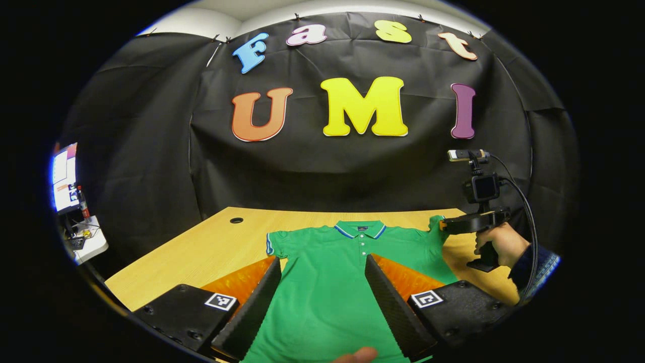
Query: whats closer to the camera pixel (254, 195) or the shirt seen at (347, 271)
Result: the shirt seen at (347, 271)
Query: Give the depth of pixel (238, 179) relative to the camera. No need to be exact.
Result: 711 mm
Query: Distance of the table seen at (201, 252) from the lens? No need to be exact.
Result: 326 mm
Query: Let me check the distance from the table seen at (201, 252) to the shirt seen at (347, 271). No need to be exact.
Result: 399 mm
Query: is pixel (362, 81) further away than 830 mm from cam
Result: no
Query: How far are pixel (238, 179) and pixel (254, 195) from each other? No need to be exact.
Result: 118 mm
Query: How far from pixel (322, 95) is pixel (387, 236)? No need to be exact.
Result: 652 mm
